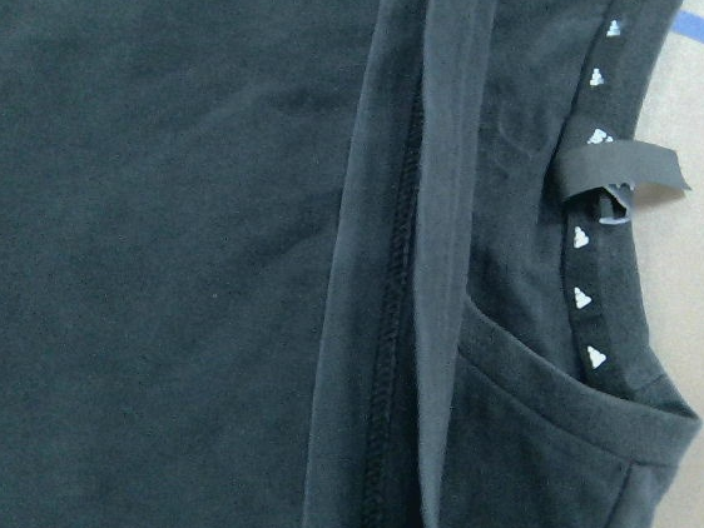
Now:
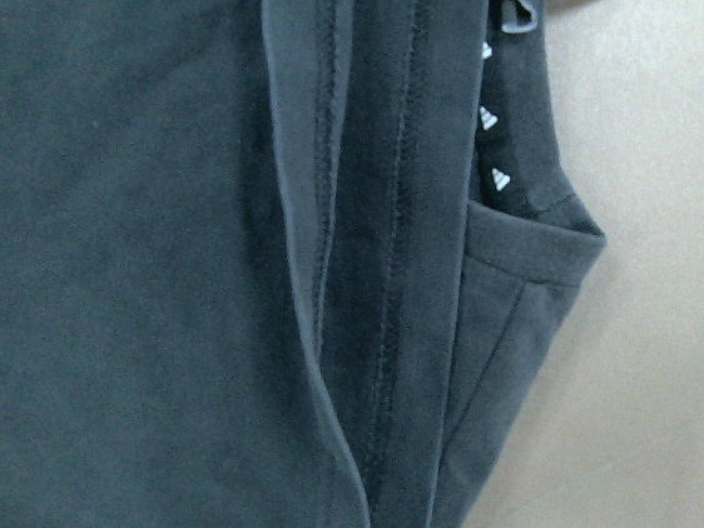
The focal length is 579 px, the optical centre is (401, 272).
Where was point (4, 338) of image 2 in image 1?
[101, 518]
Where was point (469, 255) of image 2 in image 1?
[575, 434]
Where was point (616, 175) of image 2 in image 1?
[698, 354]
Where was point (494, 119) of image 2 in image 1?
[587, 299]
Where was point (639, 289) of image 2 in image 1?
out of view
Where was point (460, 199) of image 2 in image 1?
[567, 380]
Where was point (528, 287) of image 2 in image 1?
[633, 468]
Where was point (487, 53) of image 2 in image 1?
[585, 241]
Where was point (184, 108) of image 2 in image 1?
[303, 282]
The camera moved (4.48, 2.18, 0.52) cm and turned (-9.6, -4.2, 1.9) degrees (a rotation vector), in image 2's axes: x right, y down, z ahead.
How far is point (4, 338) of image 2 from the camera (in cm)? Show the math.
Match in image 1: (101, 518)
Lens distortion: small
With the camera's turn undone = (101, 518) rotated by (9.6, 4.2, -1.9) degrees = (173, 412)
Disparity in x = 173 − 4 = 169 px
Pixels from centre = 173 − 401 = -228 px
Depth = (focal length × move right − pixels from centre × move ahead) / disparity = (579 × 4.48 − (-228) × 0.52) / 169 = (2593.92 − (-118.56)) / 169 = 2712.48 / 169 = 16.1 cm
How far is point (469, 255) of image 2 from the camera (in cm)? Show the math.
Match in image 1: (575, 434)
Lens distortion: small
With the camera's turn undone = (575, 434) rotated by (9.6, 4.2, -1.9) degrees = (620, 329)
Disparity in x = 620 − 469 = 151 px
Pixels from centre = 620 − 401 = 219 px
Depth = (focal length × move right − pixels from centre × move ahead) / disparity = (579 × 4.48 − 219 × 0.52) / 151 = (2593.92 − 113.88) / 151 = 2480.04 / 151 = 16.4 cm
